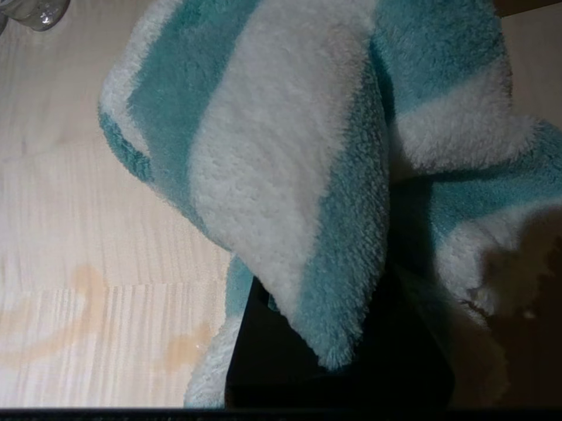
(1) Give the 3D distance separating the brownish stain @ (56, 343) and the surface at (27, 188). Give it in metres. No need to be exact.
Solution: About 0.15m, straight-line.
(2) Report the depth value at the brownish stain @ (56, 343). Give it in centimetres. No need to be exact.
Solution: About 31cm from the camera.
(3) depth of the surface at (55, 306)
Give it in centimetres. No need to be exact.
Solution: About 32cm from the camera.
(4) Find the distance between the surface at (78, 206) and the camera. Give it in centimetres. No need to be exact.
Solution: I'd estimate 33cm.
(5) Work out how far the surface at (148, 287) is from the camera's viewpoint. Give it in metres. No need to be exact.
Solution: It's roughly 0.29m from the lens.
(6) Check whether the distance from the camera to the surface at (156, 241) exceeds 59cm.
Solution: no
